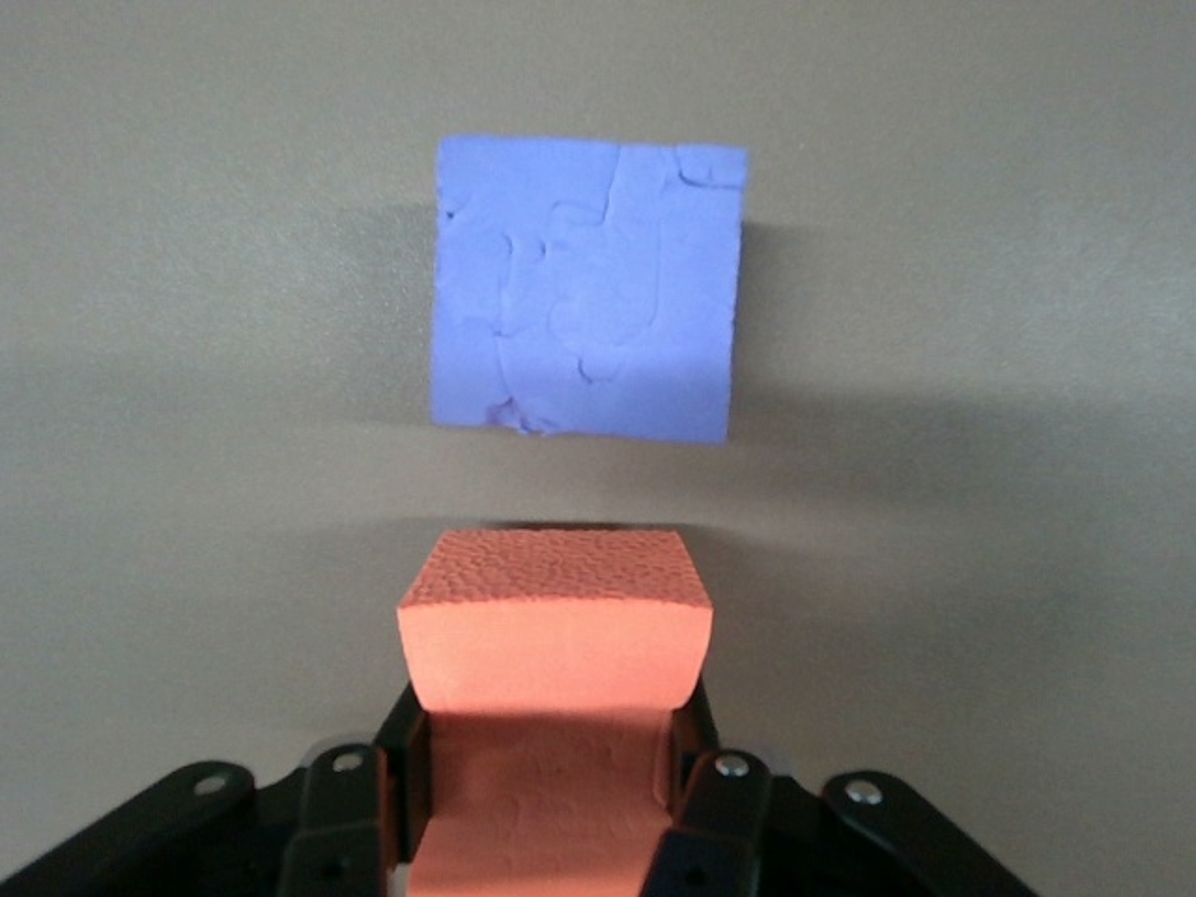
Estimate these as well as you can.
is the purple-blue cube thinner than 2.6 cm across
No.
how far the orange block seen at (555, 645) from the purple-blue cube seen at (589, 284)
In cm, please. Reply in plain English.
Roughly 7.1 cm in a straight line.
What distance separates the purple-blue cube from the camera in cm? Reply in plain English.
It's roughly 14.6 cm from the lens.
